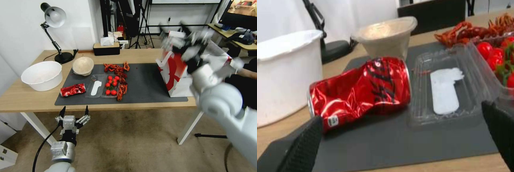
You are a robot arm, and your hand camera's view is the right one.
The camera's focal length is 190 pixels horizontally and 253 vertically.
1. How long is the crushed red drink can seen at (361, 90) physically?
13.3 cm
